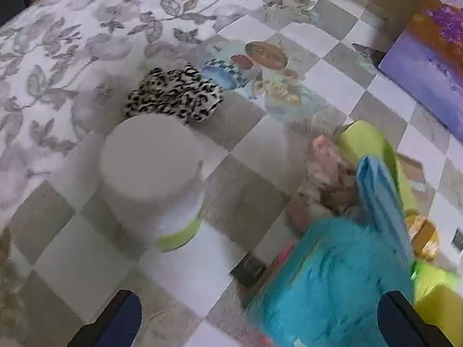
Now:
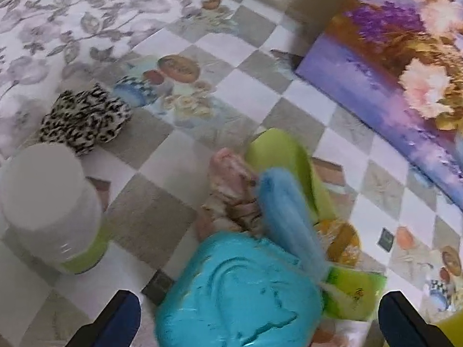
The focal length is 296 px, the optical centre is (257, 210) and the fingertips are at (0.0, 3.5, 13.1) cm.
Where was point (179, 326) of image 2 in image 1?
[288, 307]
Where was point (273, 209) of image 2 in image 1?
[371, 197]
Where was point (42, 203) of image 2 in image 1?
[156, 175]
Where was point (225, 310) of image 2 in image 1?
[334, 294]
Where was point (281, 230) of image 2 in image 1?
[377, 219]
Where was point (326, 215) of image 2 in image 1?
[410, 209]
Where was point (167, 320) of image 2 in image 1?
[276, 300]
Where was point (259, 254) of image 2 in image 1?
[366, 240]
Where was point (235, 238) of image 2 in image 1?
[344, 222]
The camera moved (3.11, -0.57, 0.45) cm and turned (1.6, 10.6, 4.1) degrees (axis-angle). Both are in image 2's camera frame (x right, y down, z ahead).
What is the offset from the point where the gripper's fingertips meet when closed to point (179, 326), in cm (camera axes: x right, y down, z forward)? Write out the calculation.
Same point in image 1: (288, 307)
Lens distortion: too large to triangulate
Depth ≈ 13.3 cm
Right of the camera ≈ -3.8 cm
Down from the camera ≈ 5.7 cm
Offset = (right, down, depth) - fingertips = (-3.8, 5.7, 13.3) - (0.0, 3.5, 13.1) = (-3.8, 2.2, 0.2) cm
Between the fingers? no
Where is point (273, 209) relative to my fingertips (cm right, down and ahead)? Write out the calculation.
Same point in image 1: (371, 197)
Lens distortion: too large to triangulate
Depth ≈ 20.7 cm
Right of the camera = (x - centre x) × depth / focal length = (273 - 257) × 20.7 / 296 = 1.1 cm
Down from the camera = (y - centre y) × depth / focal length = (209 - 210) × 20.7 / 296 = -0.1 cm
Offset = (right, down, depth) - fingertips = (1.1, -0.1, 20.7) - (0.0, 3.5, 13.1) = (1.1, -3.6, 7.6) cm
Between the fingers? no
